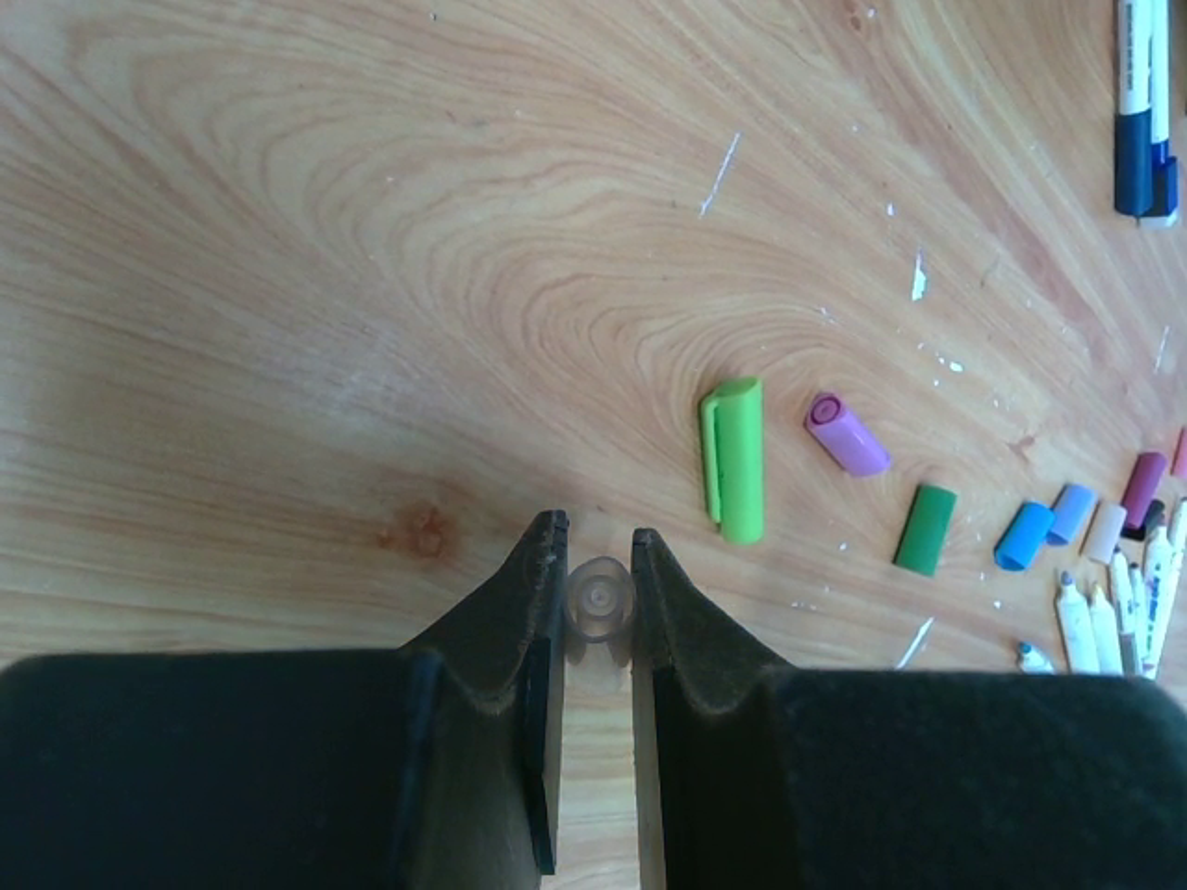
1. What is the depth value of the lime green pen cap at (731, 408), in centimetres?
17.3 centimetres
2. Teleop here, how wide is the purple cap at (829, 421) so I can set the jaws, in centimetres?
1.2 centimetres
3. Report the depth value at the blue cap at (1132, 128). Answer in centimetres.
28.8 centimetres
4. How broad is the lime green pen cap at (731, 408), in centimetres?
1.4 centimetres
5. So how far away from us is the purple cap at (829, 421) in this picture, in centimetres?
19.9 centimetres
